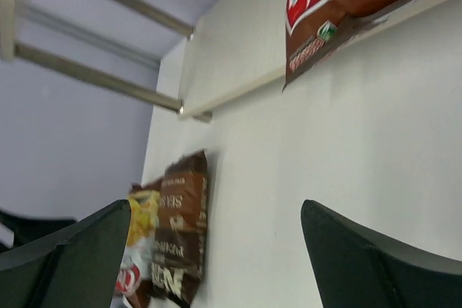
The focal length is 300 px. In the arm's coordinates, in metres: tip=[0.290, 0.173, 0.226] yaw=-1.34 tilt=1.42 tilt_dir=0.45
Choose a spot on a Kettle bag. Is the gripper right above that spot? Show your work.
Kettle bag: pixel (180, 233)
Spot straight below the gripper: (419, 246)
Offset right in the image ≈ -0.331 m
Offset up in the image ≈ 0.066 m
Image right, in the arm's axes = (cos(yaw), sin(yaw)) = (cos(-1.34), sin(-1.34)) = (0.229, -0.973)
Image up, in the arm's axes = (-sin(yaw), cos(yaw)) = (0.973, 0.229)
Move = offset right * image right + offset up * image up = -0.331 * (0.229, -0.973) + 0.066 * (0.973, 0.229) = (-0.012, 0.337) m
New position = tip + move = (0.290, 0.173) + (-0.012, 0.337) = (0.278, 0.510) m
Distance to move = sqrt((-0.012)^2 + 0.337^2) = 0.337 m
Lined up (within 0.02 m)? 0.337 >= 0.02, so no
